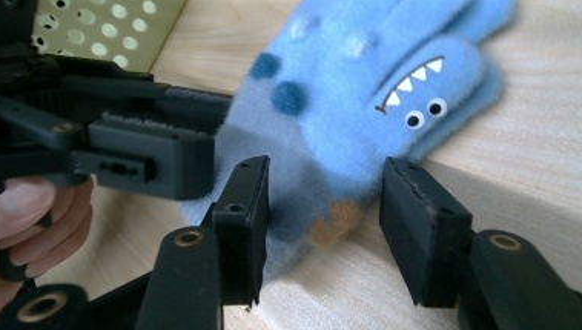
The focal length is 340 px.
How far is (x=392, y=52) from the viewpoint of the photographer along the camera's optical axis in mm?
111

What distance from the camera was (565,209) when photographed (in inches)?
3.29

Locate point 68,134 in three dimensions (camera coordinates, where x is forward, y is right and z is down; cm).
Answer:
(10.6, -7.1, -1.0)

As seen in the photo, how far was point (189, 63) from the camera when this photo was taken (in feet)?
0.738

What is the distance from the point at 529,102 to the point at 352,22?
0.205 feet

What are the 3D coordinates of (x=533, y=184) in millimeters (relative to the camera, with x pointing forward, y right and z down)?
(89, 65, 5)

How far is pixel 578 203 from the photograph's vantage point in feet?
0.270

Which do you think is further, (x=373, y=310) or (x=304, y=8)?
(x=304, y=8)

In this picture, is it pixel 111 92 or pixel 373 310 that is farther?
pixel 111 92

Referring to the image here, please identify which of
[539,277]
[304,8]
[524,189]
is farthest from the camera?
[304,8]

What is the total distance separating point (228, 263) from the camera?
0.232 feet

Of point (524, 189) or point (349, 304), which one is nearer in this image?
point (524, 189)

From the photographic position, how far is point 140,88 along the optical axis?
157mm

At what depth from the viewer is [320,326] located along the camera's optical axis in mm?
114

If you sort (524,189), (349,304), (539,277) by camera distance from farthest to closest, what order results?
1. (349,304)
2. (524,189)
3. (539,277)

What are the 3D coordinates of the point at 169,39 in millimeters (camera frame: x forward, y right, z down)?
(256, -94, -98)

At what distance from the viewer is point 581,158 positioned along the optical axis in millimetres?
85

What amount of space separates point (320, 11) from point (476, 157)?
0.081 meters

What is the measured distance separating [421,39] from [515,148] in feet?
0.145

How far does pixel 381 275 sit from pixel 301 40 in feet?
0.295

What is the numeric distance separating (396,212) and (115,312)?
64 millimetres

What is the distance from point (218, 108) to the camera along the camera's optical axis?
0.154 metres

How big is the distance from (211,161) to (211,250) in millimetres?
57
